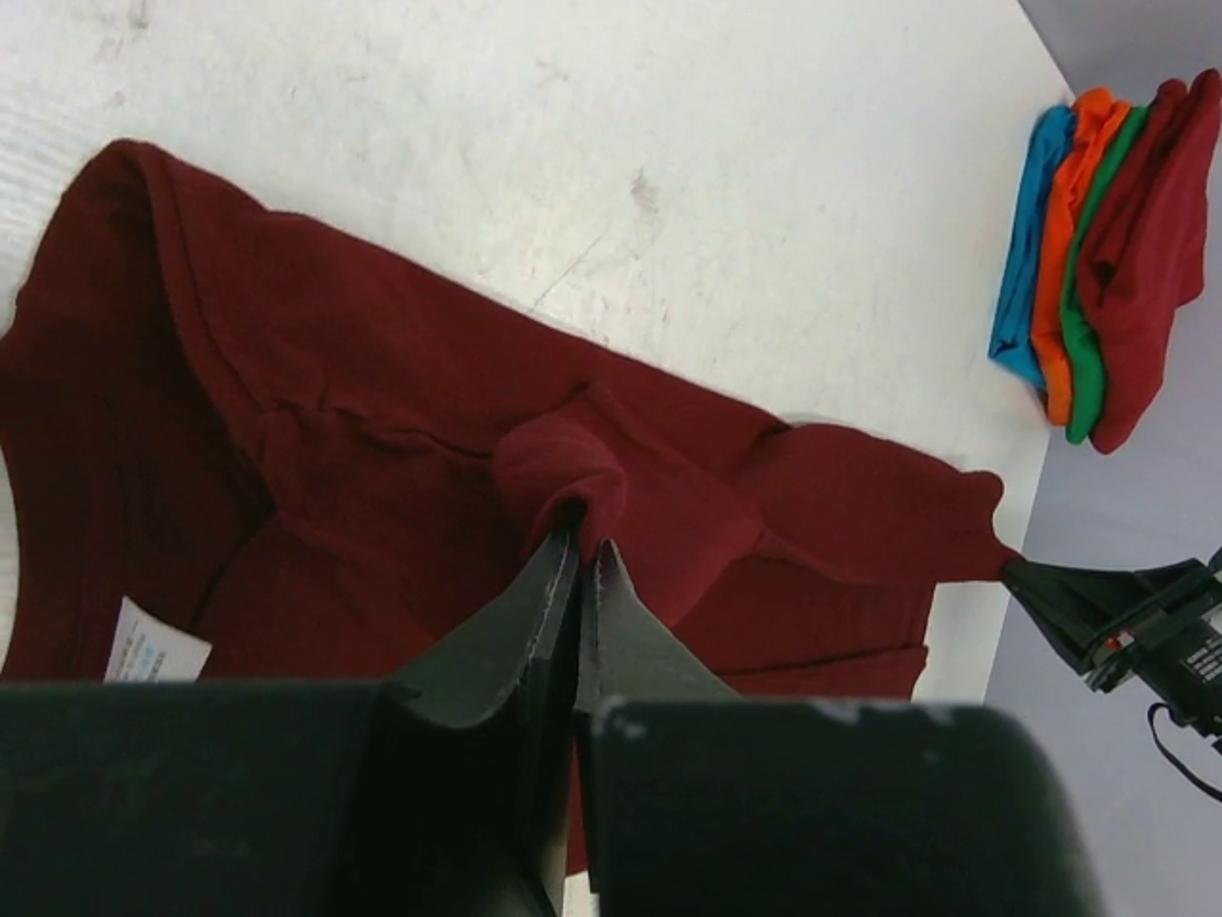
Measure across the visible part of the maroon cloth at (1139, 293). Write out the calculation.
Physical size ≈ 29.2 cm
Opposite edges: (1125, 440), (1159, 88)
Size in pixels = √((1159 - 1125)² + (440 - 88)²) = 354 px
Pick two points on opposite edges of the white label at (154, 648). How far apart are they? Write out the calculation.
Physical size ≈ 2.8 cm
Opposite edges: (115, 639), (204, 660)
Size in pixels = √((204 - 115)² + (660 - 639)²) = 91 px
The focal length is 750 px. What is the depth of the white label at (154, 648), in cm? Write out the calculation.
Depth = focal length · physical size / size in pixels = 750 · 2.8 / 91 = 23.1 cm
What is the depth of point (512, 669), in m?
0.08
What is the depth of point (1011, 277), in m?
0.60
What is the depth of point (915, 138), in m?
0.48
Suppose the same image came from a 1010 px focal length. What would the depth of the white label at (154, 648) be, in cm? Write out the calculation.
Depth = focal length · physical size / size in pixels = 1010 · 2.8 / 91 = 31.1 cm
